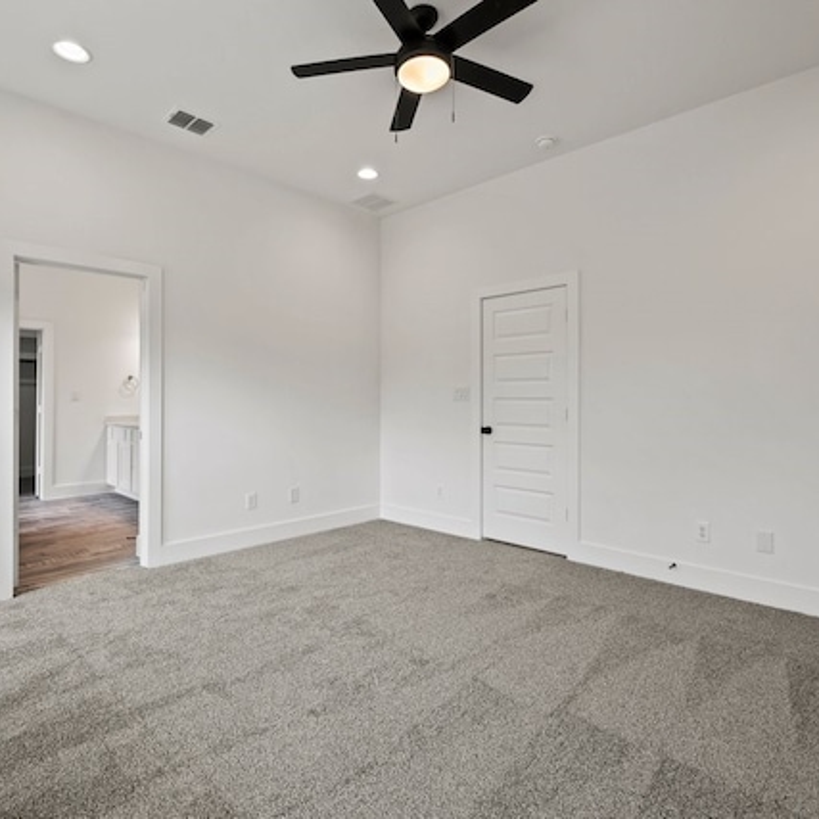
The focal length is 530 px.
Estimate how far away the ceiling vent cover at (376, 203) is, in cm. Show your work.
Edge pixels: (353, 203), (394, 203)
Actual size ≈ 38.4 cm
Apparent size = 394 − 353 = 41 px
Depth = focal length × actual size / apparent size = 530 × 38.4 / 41 = 496.4 cm
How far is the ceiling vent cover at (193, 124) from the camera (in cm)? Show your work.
Edge pixels: (170, 115), (210, 129)
Actual size ≈ 29.4 cm
Apparent size = √((210 − 170)² + (129 − 115)²) = 42 px
Depth = focal length × actual size / apparent size = 530 × 29.4 / 42 = 371.0 cm
